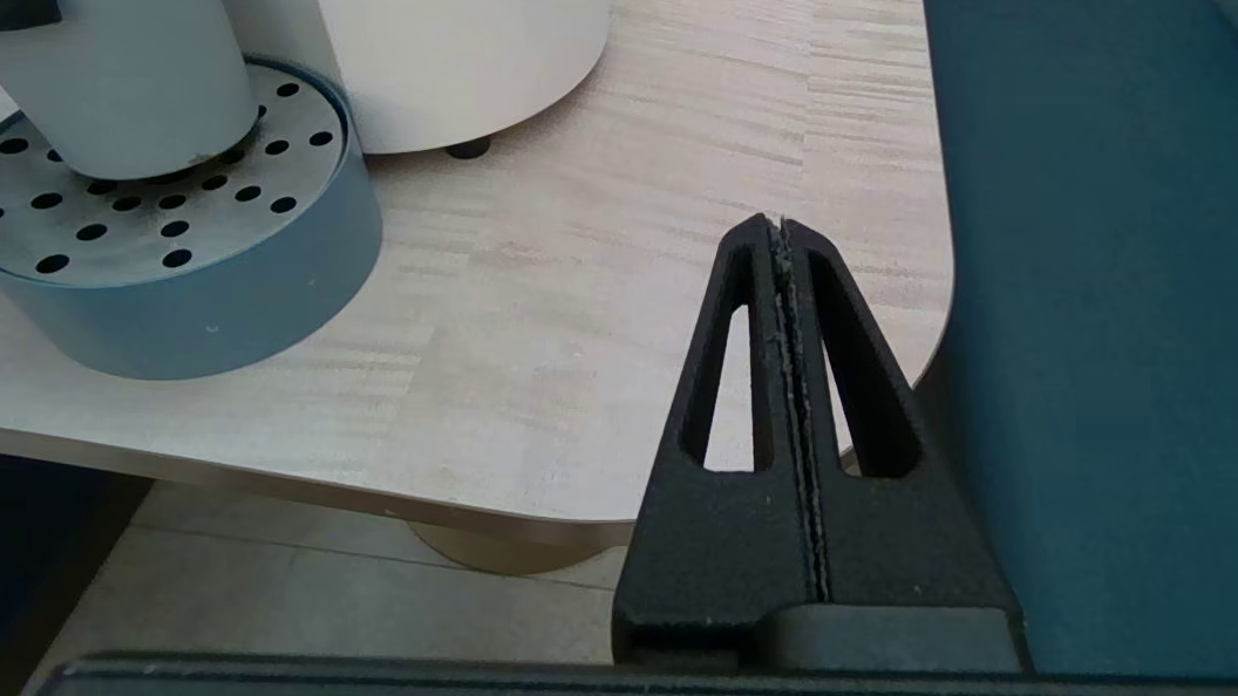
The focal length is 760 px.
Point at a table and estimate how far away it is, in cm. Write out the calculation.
Position in the image: (702, 123)
Endpoints: (71, 460), (926, 35)
Span in the image = √((926 − 71)² + (460 − 35)²) = 955 px
Physical span ≈ 42.0 cm
Depth = focal length × physical span / span in the image = 760 × 42.0 / 955 = 33.4 cm
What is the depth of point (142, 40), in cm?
21.1
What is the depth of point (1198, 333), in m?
0.678
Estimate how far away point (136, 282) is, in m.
0.218
